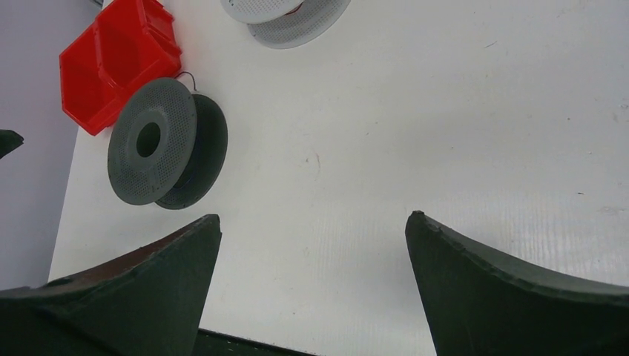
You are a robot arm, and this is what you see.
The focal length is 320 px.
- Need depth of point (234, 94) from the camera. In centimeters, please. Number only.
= 50.7
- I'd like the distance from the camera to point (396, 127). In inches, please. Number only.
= 14.8
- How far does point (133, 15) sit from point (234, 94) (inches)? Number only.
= 12.5
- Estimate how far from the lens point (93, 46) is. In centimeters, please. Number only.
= 64.8
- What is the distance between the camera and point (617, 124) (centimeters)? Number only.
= 28.5
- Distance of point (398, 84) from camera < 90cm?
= yep
